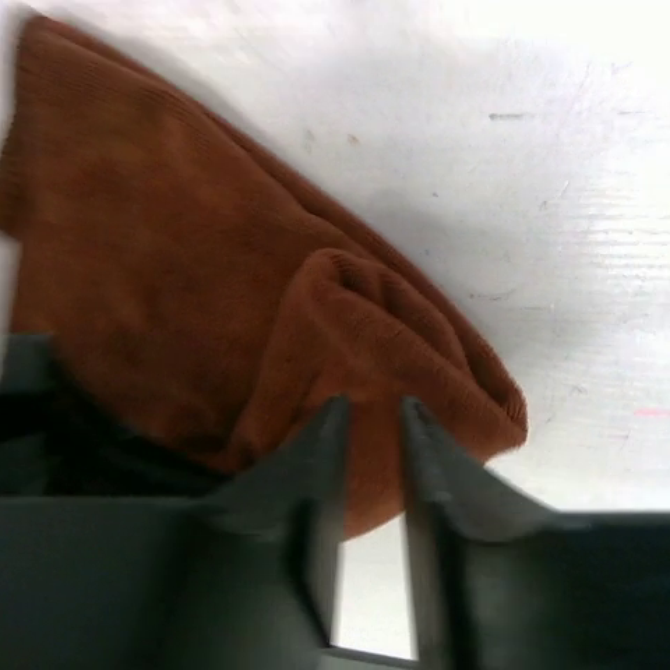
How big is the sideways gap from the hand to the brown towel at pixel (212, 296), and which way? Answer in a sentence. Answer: The left/right gap between the gripper fingers and the brown towel at pixel (212, 296) measures 5.7 centimeters to the left.
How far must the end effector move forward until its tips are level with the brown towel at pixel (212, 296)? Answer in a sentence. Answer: Only counting the approach direction, the brown towel at pixel (212, 296) is forward of the fingertip plane by 5.7 centimeters.
